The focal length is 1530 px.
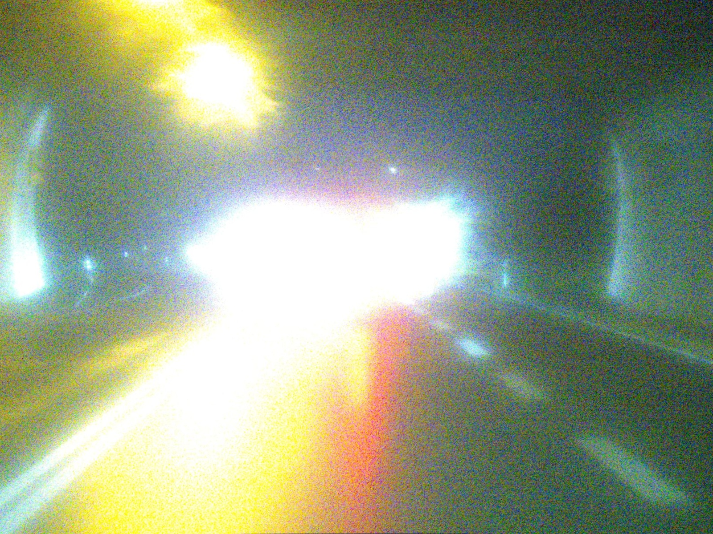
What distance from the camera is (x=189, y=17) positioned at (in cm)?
2225

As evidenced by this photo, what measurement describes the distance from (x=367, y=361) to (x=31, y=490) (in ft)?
63.7

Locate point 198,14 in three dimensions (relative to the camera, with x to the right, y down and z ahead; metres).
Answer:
(-2.32, -3.68, 22.40)

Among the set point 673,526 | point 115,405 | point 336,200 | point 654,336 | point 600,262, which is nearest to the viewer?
point 673,526

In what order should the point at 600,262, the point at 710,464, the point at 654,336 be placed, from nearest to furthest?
the point at 710,464 < the point at 654,336 < the point at 600,262

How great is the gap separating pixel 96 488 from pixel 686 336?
593 inches

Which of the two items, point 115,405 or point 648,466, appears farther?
point 115,405

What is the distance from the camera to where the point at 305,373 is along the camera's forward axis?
28.6m

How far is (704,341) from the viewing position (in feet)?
70.8

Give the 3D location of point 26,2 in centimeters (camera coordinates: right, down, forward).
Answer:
(-477, -382, 2211)

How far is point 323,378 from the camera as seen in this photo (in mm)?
28696

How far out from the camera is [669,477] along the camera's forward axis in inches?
392

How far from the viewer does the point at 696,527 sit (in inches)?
327

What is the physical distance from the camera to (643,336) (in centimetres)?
2537

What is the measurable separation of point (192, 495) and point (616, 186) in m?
27.3

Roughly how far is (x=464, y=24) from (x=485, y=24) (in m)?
0.36

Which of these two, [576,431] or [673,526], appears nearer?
[673,526]

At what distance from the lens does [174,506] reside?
9.07 metres

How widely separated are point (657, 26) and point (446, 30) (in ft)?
10.8

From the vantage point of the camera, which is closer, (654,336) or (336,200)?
(654,336)

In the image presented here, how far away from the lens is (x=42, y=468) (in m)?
10.0

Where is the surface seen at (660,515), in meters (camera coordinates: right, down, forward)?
(1.72, 1.40, 8.62)

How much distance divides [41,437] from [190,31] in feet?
48.1
